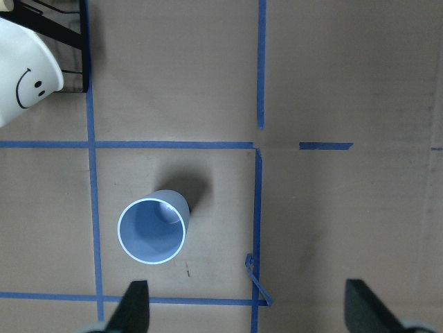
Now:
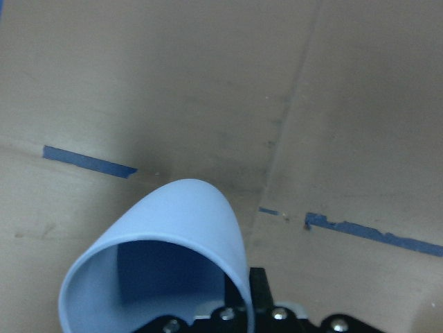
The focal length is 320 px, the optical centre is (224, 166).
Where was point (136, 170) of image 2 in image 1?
[352, 143]
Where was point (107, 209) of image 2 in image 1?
[340, 170]
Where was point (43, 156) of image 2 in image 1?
[300, 148]
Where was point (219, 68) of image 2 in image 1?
[391, 72]
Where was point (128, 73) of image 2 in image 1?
[339, 90]
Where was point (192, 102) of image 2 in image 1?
[379, 96]
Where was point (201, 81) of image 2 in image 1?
[382, 83]
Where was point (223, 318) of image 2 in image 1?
on the gripper
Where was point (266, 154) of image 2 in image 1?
[428, 115]
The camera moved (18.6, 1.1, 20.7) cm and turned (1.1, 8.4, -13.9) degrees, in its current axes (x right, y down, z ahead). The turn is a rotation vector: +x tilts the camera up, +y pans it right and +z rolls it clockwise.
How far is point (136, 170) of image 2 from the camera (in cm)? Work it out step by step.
In image 1: (352, 143)
Lens distortion: small
Without the rotation = (352, 143) rotated by (-1.1, -8.4, 13.9) degrees = (302, 174)
Disparity in x = 302 − 136 = 166 px
Pixels from centre = 302 − 224 = 78 px
Depth = (focal length × move right − pixels from centre × move ahead) / disparity = (320 × 18.6 − 78 × 20.7) / 166 = (5952 − 1614.6) / 166 = 4337.4 / 166 = 26.1 cm
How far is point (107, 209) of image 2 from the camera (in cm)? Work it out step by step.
In image 1: (340, 170)
Lens distortion: small
Without the rotation = (340, 170) rotated by (-1.1, -8.4, 13.9) degrees = (285, 197)
Disparity in x = 285 − 107 = 178 px
Pixels from centre = 285 − 224 = 61 px
Depth = (focal length × move right − pixels from centre × move ahead) / disparity = (320 × 18.6 − 61 × 20.7) / 178 = (5952 − 1262.7) / 178 = 4689.3 / 178 = 26.3 cm
